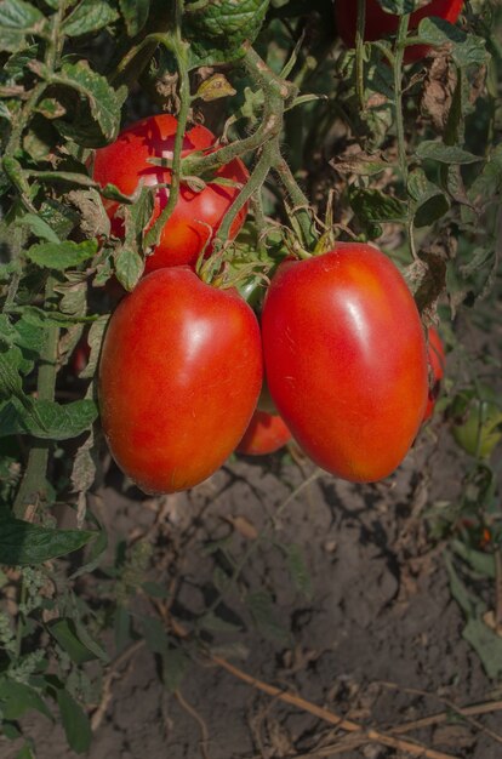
the green leaf at x=96, y=103 width, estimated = 2.2 cm
width (the ripe plum tomato at x=347, y=359) = 5.2 cm
object width the tomato cluster at x=226, y=349 = 9.4 cm
the ripe plum tomato at x=347, y=359 major axis length = 7.6 cm
the ripe plum tomato at x=347, y=359 depth (from camera) = 45.3 cm
